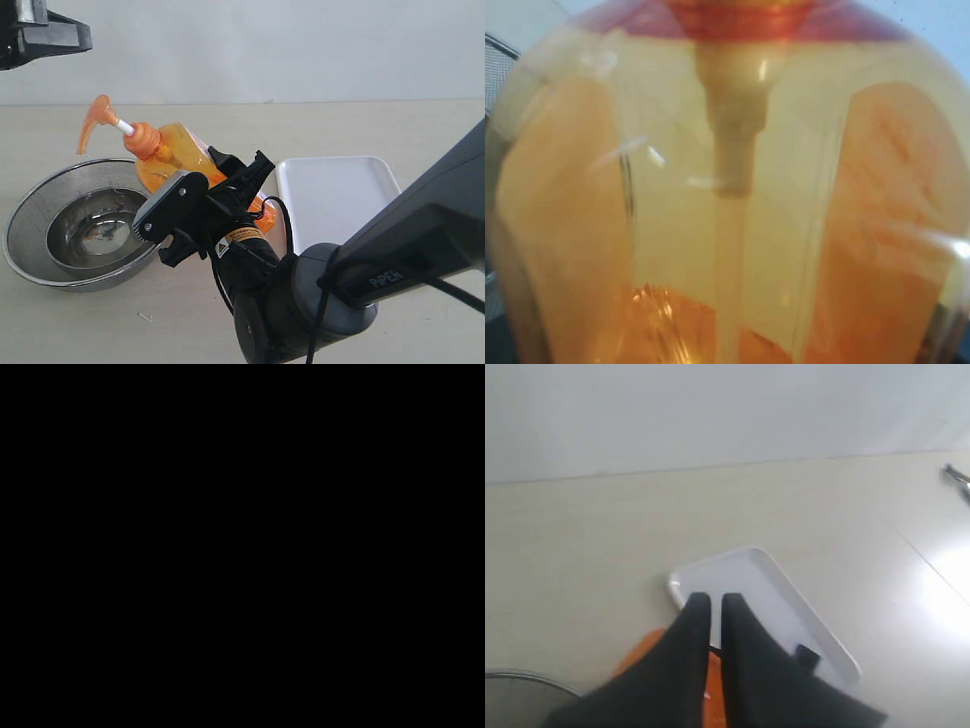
[request] Quick one: depth of the white tray at <770, 594>?
a) 23.6 inches
b) 13.0 inches
[reply] a)
[request] Does pixel <532, 586> fall at a range of less than 8.8 inches from the camera?
a) No
b) Yes
[reply] a)
[request] If you stretched a string from pixel <720, 585> straight to the white tray at <770, 594>, how long would it be?
a) 1.0 inches
b) 0.5 inches
c) 3.2 inches
d) 1.8 inches
[reply] c)
[request] Under 7 inches from the camera, pixel <498, 611>?
a) No
b) Yes
[reply] a)
[request] What depth does the camera see pixel <602, 472> at?
a) 12.6 inches
b) 24.3 inches
c) 3.4 inches
d) 6.5 inches
[reply] b)
